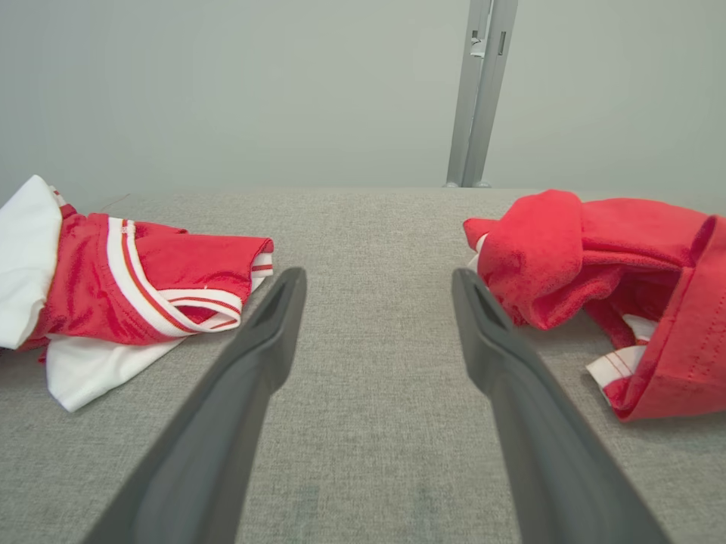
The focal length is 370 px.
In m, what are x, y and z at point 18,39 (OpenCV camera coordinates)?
(-0.551, -0.371, 0.550)

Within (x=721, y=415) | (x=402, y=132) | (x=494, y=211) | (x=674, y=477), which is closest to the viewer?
(x=674, y=477)

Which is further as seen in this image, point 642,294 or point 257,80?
point 257,80

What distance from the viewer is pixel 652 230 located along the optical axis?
0.622 ft

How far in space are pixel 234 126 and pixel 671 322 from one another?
67.0 centimetres

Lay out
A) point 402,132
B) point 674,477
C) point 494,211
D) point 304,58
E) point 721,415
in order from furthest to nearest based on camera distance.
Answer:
1. point 402,132
2. point 304,58
3. point 494,211
4. point 721,415
5. point 674,477

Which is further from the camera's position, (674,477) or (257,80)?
(257,80)

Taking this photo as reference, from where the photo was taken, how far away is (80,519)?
154mm

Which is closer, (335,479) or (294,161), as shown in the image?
(335,479)

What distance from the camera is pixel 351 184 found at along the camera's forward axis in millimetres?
717

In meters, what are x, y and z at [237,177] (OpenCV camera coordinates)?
(-0.239, -0.181, 0.705)

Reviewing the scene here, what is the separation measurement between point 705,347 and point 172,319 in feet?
0.852

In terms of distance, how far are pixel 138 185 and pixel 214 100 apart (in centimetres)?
23.9

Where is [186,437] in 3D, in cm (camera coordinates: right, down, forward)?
(-2.9, 2.7, 6.1)

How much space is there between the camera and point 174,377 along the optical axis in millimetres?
205

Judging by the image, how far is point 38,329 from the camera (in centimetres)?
19.0

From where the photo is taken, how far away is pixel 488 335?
8.1 centimetres

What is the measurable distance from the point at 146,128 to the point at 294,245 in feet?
1.729

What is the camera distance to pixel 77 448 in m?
0.176

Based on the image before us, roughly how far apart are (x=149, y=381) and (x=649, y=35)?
2.707 feet

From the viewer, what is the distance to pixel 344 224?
1.089 feet

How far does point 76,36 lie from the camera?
1.817 feet

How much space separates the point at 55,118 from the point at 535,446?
85.9cm
